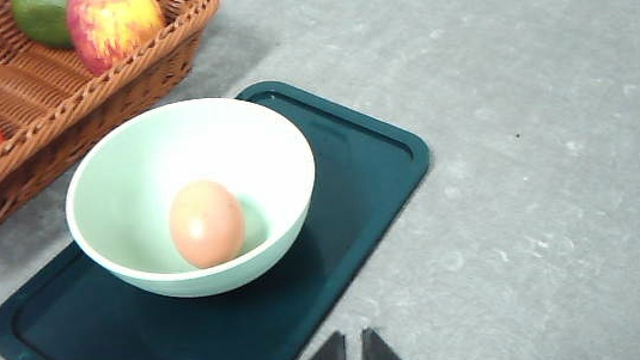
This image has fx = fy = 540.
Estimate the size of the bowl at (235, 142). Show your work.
True size ≈ 12.8 cm
Opposite edges: (67, 197), (310, 197)
Apparent size = 310 − 67 = 243 px
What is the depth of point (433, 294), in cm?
32.5
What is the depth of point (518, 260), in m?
0.340
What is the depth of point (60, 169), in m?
0.381
